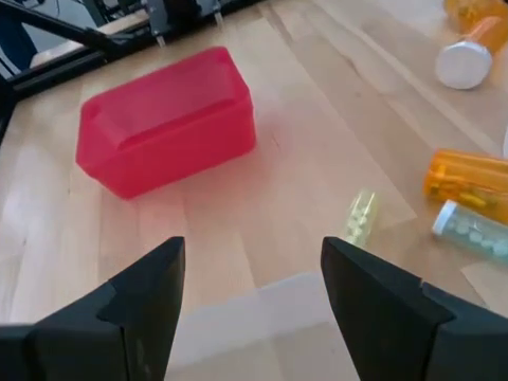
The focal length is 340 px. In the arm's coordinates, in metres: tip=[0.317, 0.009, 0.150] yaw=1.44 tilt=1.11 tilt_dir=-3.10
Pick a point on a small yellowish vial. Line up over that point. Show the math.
Small yellowish vial: at (365, 204)
Going straight down, the gripper lands at: (318, 371)
Gap right in the image ≈ 0.059 m
Gap up in the image ≈ 0.122 m
Image right, in the arm's axes = (cos(yaw), sin(yaw)) = (cos(1.44), sin(1.44)) = (0.130, 0.991)
Image up, in the arm's axes = (-sin(yaw), cos(yaw)) = (-0.991, 0.130)
Move = gap right × image right + gap up × image up = 0.059 × (0.130, 0.991) + 0.122 × (-0.991, 0.130) = (-0.113, 0.074) m
Target = tip + move = (0.317, 0.009) + (-0.113, 0.074) = (0.204, 0.083) m
Distance to move = √((-0.113)² + 0.074²) = 0.135 m
Lined up to begin with (within 0.02 m)? 0.135 ≥ 0.02, so no
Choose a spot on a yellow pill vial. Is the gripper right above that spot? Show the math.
Yellow pill vial: at (464, 62)
Going straight down, the gripper lands at: (318, 371)
Gap right in the image ≈ 0.182 m
Gap up in the image ≈ 0.248 m
Image right, in the arm's axes = (cos(yaw), sin(yaw)) = (cos(1.44), sin(1.44)) = (0.130, 0.991)
Image up, in the arm's axes = (-sin(yaw), cos(yaw)) = (-0.991, 0.130)
Move = gap right × image right + gap up × image up = 0.182 × (0.130, 0.991) + 0.248 × (-0.991, 0.130) = (-0.222, 0.213) m
Target = tip + move = (0.317, 0.009) + (-0.222, 0.213) = (0.095, 0.222) m
Distance to move = √((-0.222)² + 0.213²) = 0.308 m
Lined up (within 0.02 m)? 0.308 ≥ 0.02, so no
